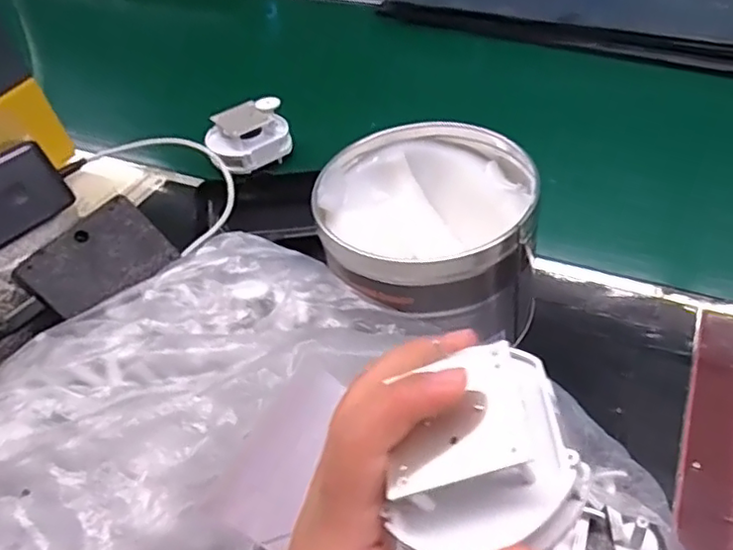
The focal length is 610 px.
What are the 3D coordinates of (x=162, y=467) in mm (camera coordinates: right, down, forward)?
(-84, 81, 269)

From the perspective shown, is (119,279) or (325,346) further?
(119,279)

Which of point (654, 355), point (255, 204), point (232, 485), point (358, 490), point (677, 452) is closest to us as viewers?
point (358, 490)

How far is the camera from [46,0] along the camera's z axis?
39.48 inches

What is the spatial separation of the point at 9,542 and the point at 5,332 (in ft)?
0.432

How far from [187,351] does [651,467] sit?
0.814 feet

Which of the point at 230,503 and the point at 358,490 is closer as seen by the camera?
the point at 358,490

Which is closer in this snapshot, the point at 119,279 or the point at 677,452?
the point at 677,452

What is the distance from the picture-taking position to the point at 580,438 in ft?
0.935

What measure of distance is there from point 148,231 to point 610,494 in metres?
0.324

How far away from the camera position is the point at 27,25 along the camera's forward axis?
0.548 meters

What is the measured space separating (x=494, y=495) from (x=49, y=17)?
1.095 metres

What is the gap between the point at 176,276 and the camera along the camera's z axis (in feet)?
1.234

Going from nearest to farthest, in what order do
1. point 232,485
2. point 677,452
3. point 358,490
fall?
point 358,490
point 232,485
point 677,452

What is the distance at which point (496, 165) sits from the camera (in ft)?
1.250

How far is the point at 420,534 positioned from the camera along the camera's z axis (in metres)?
0.185

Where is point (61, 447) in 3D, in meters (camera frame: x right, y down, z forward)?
(-0.129, 0.074, 0.281)

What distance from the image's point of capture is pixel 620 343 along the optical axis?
0.366m

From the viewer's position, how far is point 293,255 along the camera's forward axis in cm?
39.1

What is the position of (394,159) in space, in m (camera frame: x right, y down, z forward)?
(0.019, -0.074, 0.393)

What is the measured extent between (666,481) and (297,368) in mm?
200

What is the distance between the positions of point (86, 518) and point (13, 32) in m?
0.438

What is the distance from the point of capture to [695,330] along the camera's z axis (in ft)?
1.187
